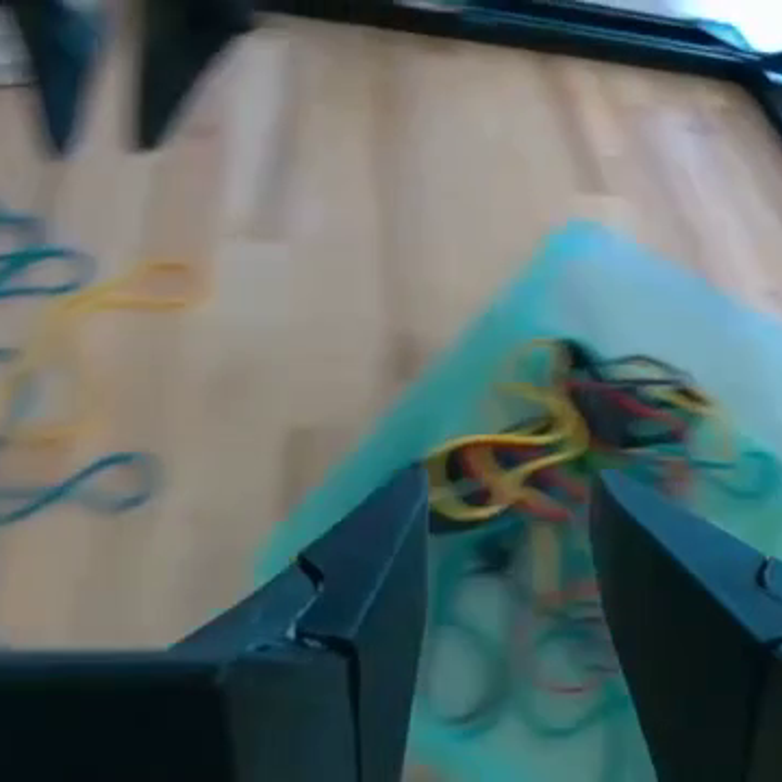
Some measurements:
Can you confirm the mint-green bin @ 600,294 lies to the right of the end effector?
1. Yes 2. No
1
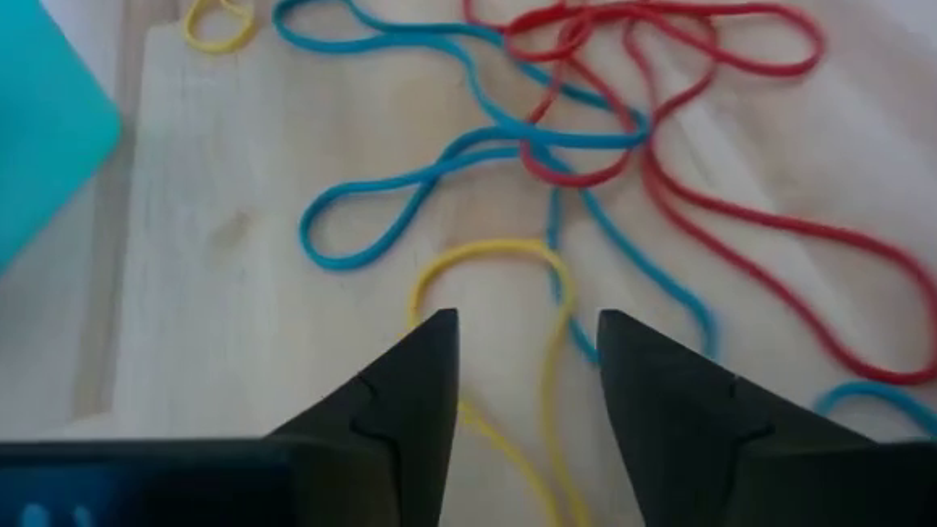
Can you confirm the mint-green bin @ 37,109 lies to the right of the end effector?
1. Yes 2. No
2
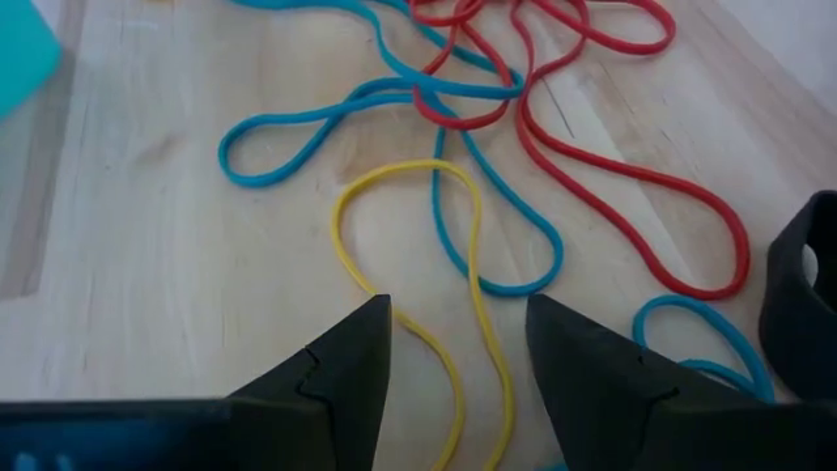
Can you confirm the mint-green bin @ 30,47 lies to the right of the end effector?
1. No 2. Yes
1
